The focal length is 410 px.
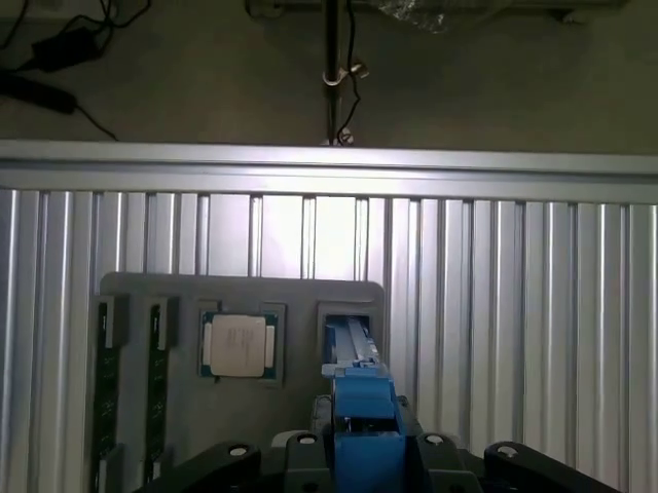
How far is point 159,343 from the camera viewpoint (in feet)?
0.874

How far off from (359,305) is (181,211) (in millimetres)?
149

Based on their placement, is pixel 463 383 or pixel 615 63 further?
pixel 615 63

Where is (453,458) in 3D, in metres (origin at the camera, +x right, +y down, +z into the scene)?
(0.028, 0.047, 0.091)

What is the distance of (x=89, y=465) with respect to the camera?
0.264 meters

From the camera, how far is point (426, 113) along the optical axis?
1.113 m

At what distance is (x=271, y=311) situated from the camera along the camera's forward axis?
0.927 ft

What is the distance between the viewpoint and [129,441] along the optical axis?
0.931ft

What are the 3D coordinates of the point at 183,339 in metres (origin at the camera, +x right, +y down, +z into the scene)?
(-0.103, 0.063, 0.288)

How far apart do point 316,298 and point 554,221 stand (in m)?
0.190

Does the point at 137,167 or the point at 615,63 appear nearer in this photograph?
the point at 137,167

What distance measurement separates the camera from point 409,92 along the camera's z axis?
1116 mm

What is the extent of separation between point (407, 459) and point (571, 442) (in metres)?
0.268

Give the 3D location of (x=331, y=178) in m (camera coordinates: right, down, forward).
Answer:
(0.002, -0.055, 0.304)

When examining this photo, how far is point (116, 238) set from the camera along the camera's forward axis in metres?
0.300

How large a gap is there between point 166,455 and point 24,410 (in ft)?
0.377

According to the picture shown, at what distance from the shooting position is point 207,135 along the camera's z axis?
111.5 cm

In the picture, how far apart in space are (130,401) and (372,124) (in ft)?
3.202

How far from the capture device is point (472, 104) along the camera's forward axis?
1118 mm

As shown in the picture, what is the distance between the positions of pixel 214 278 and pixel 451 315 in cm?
17.7
